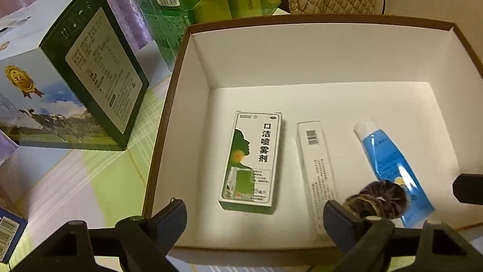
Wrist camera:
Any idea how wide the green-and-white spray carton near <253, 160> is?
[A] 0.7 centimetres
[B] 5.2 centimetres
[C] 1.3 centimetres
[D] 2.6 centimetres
[B]
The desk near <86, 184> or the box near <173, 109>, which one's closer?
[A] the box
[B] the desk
[A]
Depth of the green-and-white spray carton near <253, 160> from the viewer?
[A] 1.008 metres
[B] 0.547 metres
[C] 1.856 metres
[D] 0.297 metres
[D]
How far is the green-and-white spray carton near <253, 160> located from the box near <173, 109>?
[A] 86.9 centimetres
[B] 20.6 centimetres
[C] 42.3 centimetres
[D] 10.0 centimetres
[D]
